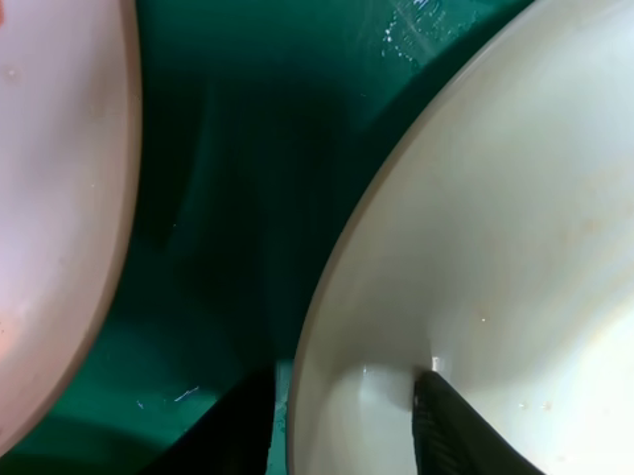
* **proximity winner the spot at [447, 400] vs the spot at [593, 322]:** the spot at [447, 400]
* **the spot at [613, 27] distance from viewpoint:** 7.4 centimeters
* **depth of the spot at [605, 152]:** 8.3 centimeters
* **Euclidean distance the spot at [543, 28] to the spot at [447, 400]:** 7.0 centimeters
